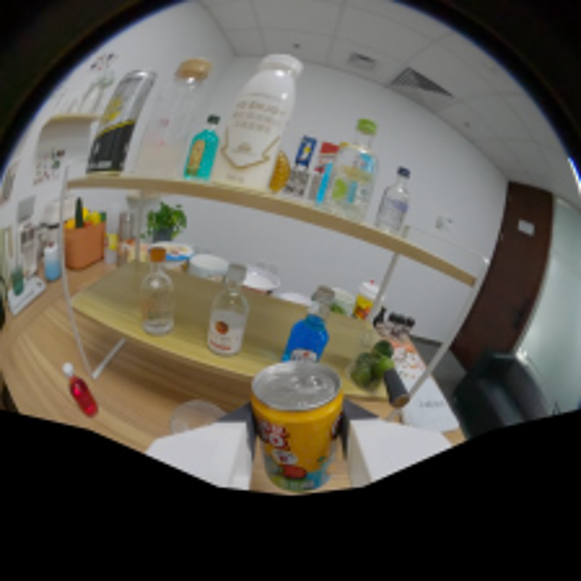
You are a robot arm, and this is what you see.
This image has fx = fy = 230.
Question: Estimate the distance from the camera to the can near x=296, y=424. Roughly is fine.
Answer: 9 cm

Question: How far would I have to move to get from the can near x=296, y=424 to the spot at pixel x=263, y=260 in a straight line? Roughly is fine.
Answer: 203 cm

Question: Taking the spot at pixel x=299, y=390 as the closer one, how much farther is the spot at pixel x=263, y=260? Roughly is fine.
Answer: 197 cm

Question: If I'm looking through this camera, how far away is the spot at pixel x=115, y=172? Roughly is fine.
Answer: 16 cm

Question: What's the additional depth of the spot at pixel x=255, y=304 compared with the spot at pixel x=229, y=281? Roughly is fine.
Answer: 15 cm

